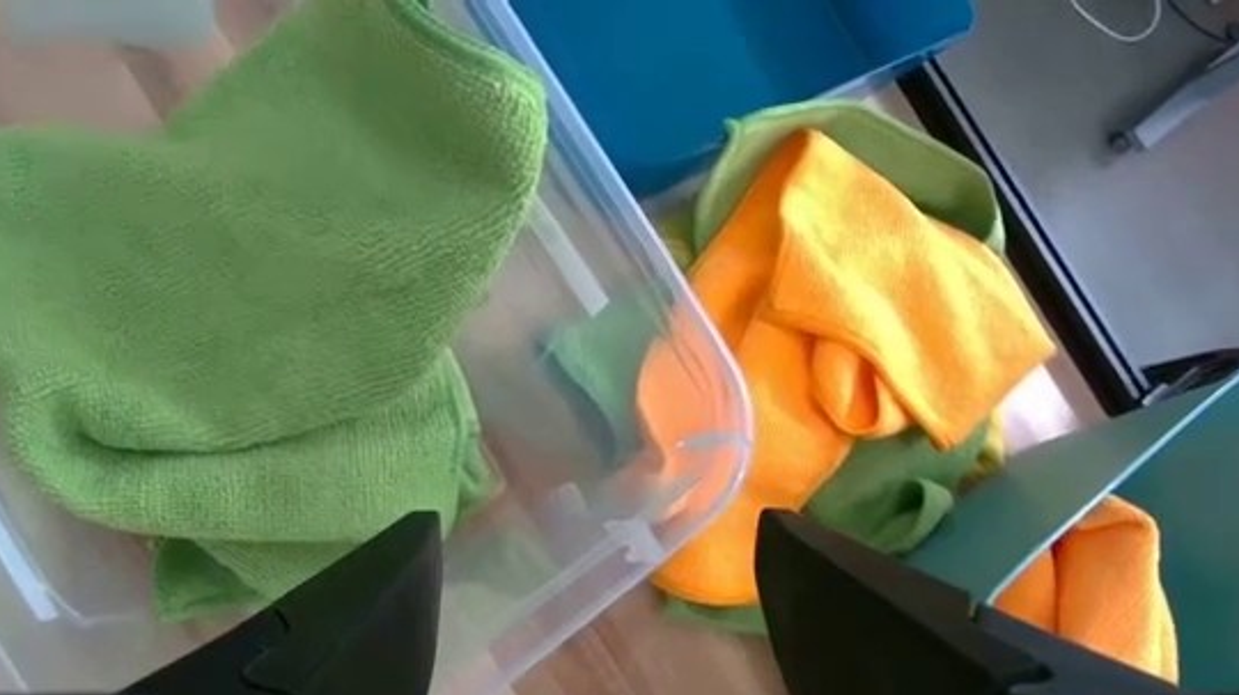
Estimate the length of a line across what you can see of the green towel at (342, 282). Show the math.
Actual size ≈ 14.9 cm
Opposite edges: (4, 407), (527, 214)
Apparent size = √((527 - 4)² + (407 - 214)²) = 557 px
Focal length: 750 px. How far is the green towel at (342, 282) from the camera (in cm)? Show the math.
Depth = focal length × actual size / apparent size = 750 × 14.9 / 557 = 20.1 cm
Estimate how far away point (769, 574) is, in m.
0.10
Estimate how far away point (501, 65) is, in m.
0.17
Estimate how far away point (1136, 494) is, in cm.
42.2
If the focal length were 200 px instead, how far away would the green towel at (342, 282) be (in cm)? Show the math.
Depth = focal length × actual size / apparent size = 200 × 14.9 / 557 = 5.4 cm
